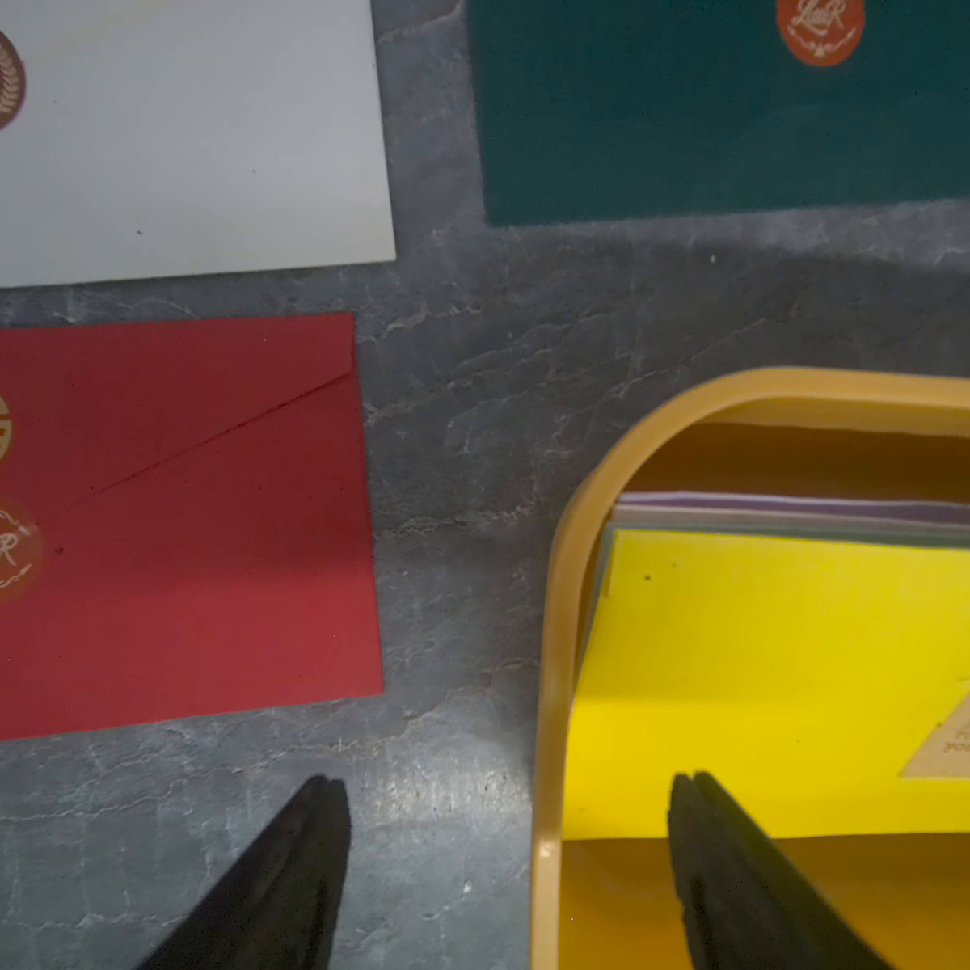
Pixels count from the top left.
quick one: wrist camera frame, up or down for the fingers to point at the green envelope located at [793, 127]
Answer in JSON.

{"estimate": "up"}

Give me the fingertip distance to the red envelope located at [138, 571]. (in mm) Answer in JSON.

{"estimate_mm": 129}

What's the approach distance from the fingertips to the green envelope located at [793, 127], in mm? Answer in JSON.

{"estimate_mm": 141}

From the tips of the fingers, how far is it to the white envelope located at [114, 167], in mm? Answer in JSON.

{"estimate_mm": 186}

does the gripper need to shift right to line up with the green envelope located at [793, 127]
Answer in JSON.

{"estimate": true}

